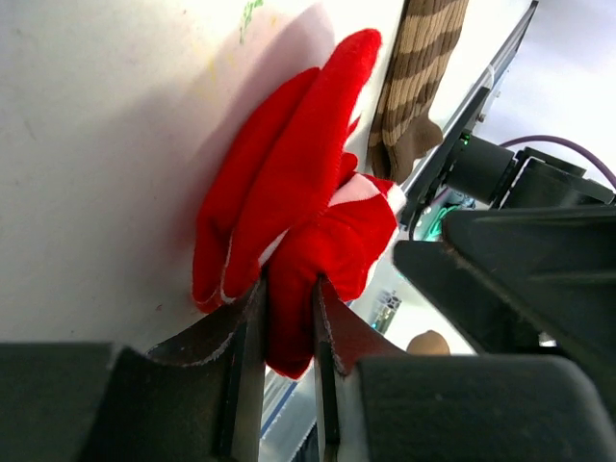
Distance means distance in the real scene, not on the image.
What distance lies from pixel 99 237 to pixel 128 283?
18 mm

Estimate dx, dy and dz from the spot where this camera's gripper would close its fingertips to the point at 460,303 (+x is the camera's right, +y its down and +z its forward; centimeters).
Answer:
(7.9, 1.6, 2.8)

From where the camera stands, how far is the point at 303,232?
0.134 m

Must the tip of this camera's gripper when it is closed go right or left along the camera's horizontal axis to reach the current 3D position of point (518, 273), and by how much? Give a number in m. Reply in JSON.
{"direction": "right", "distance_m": 0.083}

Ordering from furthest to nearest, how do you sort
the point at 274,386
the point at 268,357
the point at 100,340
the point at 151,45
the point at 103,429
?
the point at 274,386 → the point at 268,357 → the point at 100,340 → the point at 151,45 → the point at 103,429

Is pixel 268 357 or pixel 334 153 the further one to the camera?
pixel 268 357

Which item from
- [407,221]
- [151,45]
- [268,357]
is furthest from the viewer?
[407,221]

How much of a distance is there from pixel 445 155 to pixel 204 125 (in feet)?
1.157

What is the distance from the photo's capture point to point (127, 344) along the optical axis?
0.332 feet

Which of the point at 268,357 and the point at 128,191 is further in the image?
the point at 268,357

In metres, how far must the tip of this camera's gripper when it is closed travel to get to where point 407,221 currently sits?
0.277

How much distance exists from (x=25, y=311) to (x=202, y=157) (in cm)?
4.8

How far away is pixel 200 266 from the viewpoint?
10.6 cm

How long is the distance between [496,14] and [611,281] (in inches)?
10.74

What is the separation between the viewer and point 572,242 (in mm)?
141

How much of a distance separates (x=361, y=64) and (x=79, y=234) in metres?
0.078

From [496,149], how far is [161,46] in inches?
15.96

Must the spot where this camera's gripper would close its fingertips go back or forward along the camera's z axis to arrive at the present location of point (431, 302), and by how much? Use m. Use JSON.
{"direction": "forward", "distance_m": 0.030}

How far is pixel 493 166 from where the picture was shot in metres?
0.392

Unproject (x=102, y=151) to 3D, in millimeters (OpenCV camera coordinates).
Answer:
(-37, -15, 67)

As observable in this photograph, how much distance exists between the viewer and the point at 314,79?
0.346ft

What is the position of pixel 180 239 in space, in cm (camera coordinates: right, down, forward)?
(-3.3, 0.2, 9.9)

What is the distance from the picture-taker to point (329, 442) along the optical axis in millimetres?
71

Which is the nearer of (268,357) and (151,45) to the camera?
(151,45)

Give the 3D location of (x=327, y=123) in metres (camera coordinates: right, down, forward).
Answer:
(0.005, -0.028, 0.096)

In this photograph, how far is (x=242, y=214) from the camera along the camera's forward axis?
0.103 metres

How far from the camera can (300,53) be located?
0.340 ft
